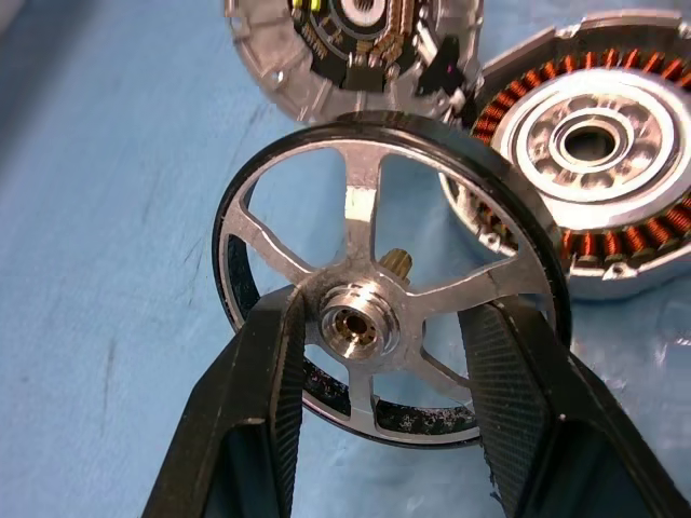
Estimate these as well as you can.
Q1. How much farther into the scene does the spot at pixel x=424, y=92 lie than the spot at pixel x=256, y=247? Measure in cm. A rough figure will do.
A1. 5 centimetres

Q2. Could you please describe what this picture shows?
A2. Two dark gripper fingers are around a spoked metal wheel-like part with a black rim, with a ring of copper windings and another round metal part behind it on a blue surface.

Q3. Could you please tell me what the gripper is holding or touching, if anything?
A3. The gripper appears to be holding a round, spoked metal part with a dark rim.

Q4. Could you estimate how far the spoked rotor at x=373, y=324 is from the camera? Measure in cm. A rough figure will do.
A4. 10 centimetres

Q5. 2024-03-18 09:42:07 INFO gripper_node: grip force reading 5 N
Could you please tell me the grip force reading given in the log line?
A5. The grip force reading in the log line is 5 N.

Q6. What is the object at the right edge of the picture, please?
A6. It is a round metal motor part with a ring of copper windings.

